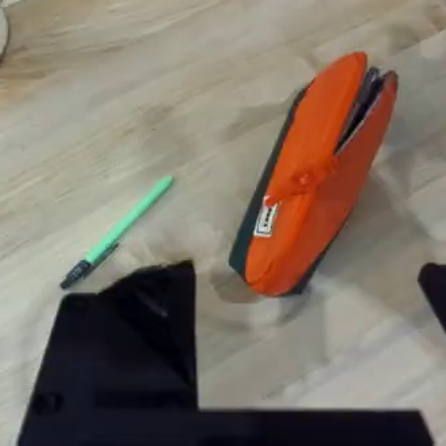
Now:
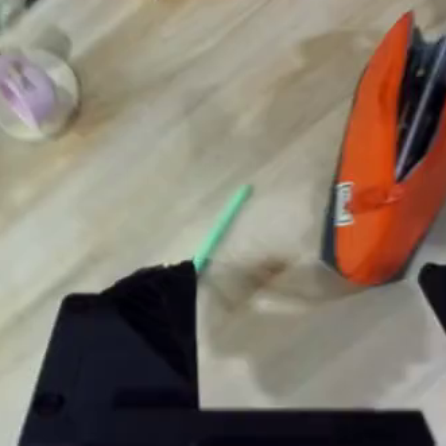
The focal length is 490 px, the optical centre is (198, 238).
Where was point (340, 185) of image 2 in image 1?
[265, 196]
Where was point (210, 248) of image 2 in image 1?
[123, 233]
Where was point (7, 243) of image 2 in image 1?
out of view
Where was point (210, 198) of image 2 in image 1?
[131, 182]
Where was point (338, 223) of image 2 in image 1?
[257, 232]
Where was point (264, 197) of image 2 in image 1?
[186, 192]
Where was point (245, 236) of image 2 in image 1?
[161, 227]
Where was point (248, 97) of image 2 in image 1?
[187, 90]
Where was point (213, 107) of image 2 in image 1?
[150, 90]
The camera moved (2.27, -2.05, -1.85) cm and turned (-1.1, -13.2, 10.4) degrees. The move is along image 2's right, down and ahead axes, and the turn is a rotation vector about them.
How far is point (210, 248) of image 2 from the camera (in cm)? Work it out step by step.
In image 1: (123, 233)
Lens distortion: small
Without the rotation = (123, 233) rotated by (1.1, 13.2, -10.4) degrees = (235, 227)
Shift in x = 235 - 210 = 25 px
Pixels from centre = 235 - 198 = 37 px
Depth = (focal length * move right - pixels from centre * move ahead) / shift = (490 * 2.27 - 37 * (-1.85)) / 25 = (1112.3 - (-68.45)) / 25 = 1180.75 / 25 = 47.2 cm
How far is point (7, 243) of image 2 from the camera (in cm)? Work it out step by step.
In image 1: out of view, so can't triangulate
Depth by eye ≈ 52.5 cm
